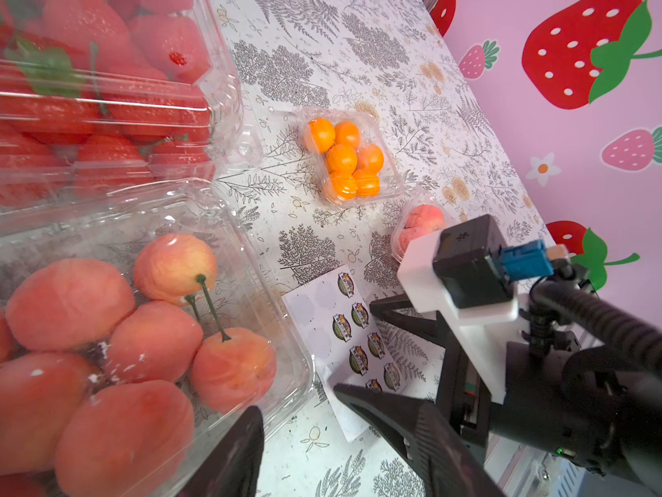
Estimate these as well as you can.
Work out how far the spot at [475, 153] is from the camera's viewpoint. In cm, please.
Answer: Approx. 49.9 cm
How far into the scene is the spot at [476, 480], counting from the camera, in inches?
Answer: Approx. 2.3 in
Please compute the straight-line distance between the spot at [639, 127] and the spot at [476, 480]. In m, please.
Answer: Approx. 0.672 m
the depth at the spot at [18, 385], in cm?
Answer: Approx. 11.2 cm
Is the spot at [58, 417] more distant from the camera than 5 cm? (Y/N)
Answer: Y
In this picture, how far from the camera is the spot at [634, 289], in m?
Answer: Approx. 0.486 m
